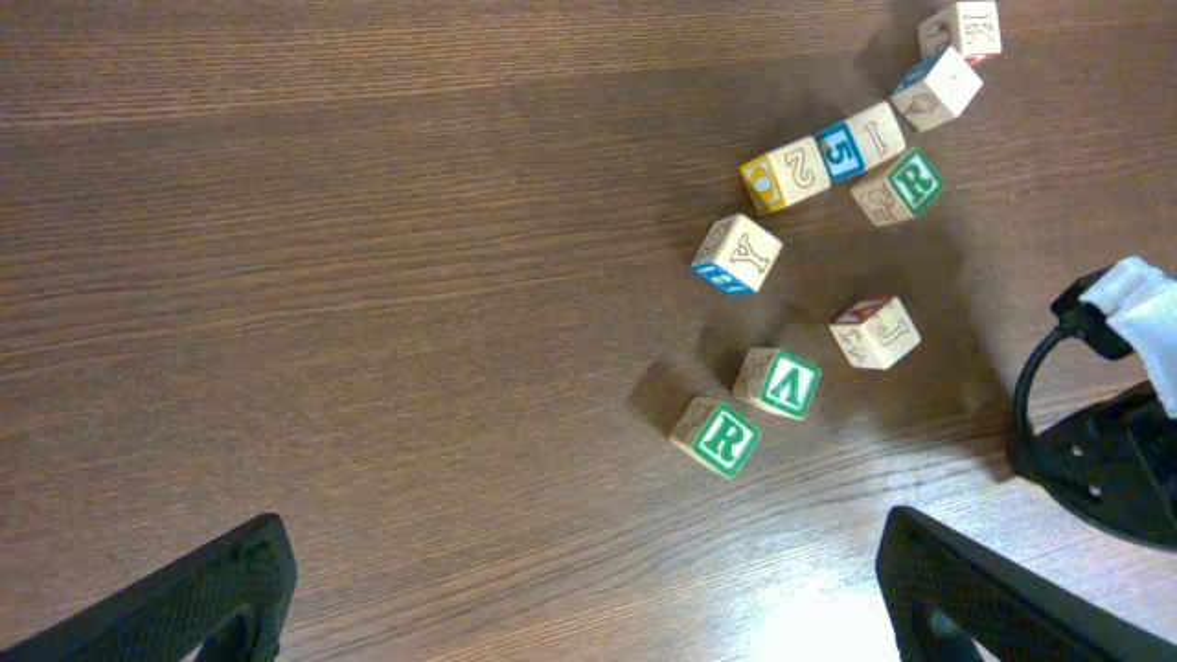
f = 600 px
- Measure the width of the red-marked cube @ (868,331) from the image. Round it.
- I'd estimate 4 centimeters.
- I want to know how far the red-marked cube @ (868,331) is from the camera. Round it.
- I'd estimate 33 centimeters.
